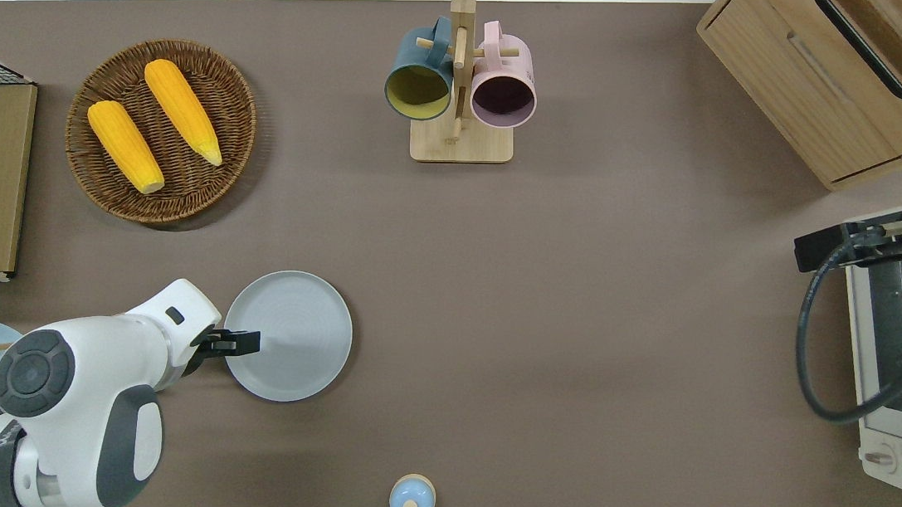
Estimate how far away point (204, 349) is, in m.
0.693
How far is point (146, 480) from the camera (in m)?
0.541
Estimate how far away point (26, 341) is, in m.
0.480
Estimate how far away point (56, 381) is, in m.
0.468
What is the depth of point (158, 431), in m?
0.556
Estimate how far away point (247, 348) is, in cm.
73.6
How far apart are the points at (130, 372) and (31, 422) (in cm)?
8.3
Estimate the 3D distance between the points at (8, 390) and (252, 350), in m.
0.297
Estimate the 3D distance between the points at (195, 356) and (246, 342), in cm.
7.1
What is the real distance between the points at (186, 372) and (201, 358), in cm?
2.2
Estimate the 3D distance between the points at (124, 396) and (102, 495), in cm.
8.2
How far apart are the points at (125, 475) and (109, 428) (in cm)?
4.5
